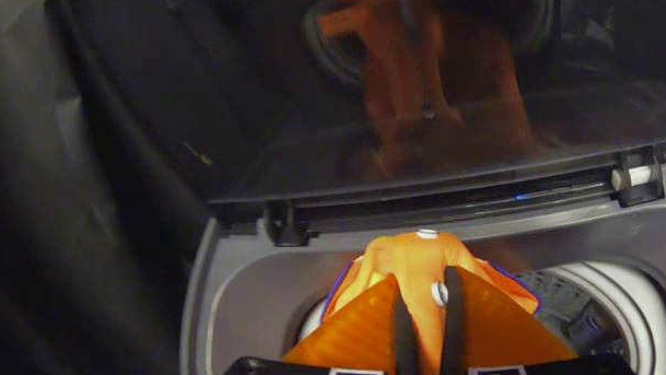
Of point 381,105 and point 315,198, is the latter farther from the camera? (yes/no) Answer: Yes.
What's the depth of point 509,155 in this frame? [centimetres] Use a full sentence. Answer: The depth of point 509,155 is 15.5cm.
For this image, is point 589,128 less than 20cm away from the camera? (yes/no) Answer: Yes.
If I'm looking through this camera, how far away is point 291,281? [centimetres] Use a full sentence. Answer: From the lens, point 291,281 is about 23.3cm away.
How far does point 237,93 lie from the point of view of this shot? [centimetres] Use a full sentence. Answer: Relative to the camera, point 237,93 sits at a depth of 17.8cm.
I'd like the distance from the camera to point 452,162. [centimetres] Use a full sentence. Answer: Point 452,162 lies at roughly 16.6cm from the camera.
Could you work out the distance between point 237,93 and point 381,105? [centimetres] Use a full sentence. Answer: The 3D distance between point 237,93 and point 381,105 comes to 7.6cm.
